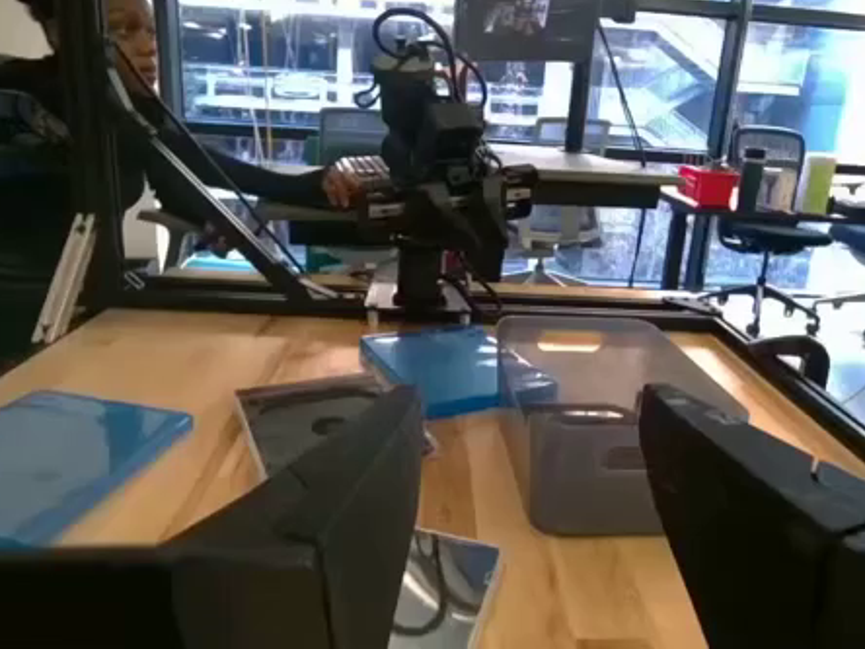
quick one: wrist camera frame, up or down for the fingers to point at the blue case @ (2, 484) down
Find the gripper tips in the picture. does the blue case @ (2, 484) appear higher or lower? lower
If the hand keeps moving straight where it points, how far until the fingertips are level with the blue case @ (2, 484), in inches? 8.9 in
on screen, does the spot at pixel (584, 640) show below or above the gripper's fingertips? below
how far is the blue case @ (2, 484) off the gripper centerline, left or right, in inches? left 12.1 in
